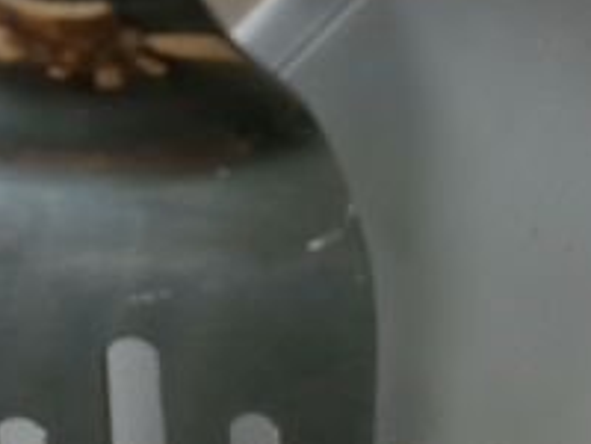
Q1. Pixel (489,149) — depth? Use inches.
A1. 5.4 inches

Q2. Distance of pixel (562,102) from the lens? Use inches.
A2. 5.4 inches

Q3. distance from camera to pixel (548,244)? Use inches.
A3. 5.6 inches

